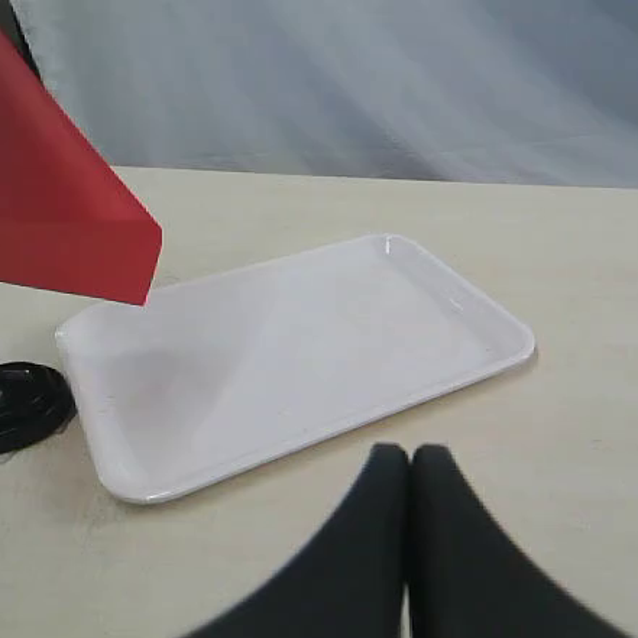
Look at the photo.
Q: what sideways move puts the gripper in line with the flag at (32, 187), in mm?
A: left: 167 mm
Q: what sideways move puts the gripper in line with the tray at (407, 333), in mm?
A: right: 12 mm
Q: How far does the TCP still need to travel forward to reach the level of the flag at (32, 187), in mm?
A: ~239 mm
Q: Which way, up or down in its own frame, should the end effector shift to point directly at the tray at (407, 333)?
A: down
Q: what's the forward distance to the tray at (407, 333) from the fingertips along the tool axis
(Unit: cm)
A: ~33.4 cm
